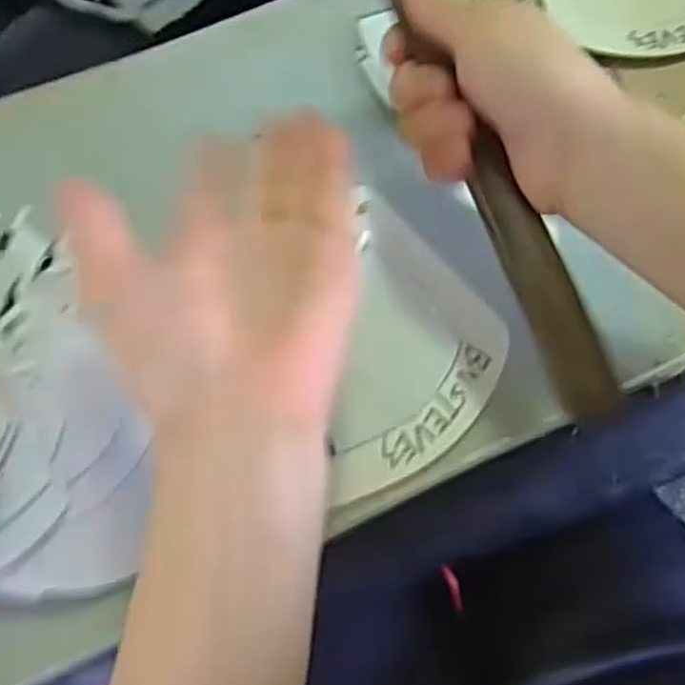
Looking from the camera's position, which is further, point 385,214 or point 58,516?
point 385,214

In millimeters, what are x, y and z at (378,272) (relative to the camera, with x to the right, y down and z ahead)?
(18, -34, 371)

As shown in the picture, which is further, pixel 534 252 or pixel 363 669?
pixel 363 669

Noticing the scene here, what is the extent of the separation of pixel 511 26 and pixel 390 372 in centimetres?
16.0

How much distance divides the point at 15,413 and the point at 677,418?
0.311 metres

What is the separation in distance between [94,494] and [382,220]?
0.183 m

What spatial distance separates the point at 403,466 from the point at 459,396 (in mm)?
41

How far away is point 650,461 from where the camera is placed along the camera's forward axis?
38.1cm

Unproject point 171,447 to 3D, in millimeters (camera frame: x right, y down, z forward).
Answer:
(-53, 32, 243)

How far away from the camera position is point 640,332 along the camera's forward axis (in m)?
0.347

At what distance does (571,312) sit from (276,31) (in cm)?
27.0

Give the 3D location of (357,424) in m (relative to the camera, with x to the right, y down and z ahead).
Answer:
(0.008, 0.037, 0.349)

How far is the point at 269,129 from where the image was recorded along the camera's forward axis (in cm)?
33.1

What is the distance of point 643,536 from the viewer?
0.496 m

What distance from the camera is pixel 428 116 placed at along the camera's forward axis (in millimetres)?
304

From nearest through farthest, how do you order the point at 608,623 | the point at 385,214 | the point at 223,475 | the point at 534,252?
1. the point at 223,475
2. the point at 534,252
3. the point at 385,214
4. the point at 608,623

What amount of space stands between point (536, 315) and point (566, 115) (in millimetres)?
75

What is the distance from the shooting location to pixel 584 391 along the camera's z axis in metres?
0.279

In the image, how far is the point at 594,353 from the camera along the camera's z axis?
0.279 meters

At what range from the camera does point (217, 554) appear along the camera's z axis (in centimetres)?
23.8

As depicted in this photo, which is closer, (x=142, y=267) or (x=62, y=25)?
(x=142, y=267)

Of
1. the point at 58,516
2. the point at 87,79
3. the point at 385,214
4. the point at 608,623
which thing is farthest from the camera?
the point at 608,623

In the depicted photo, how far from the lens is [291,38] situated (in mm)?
448
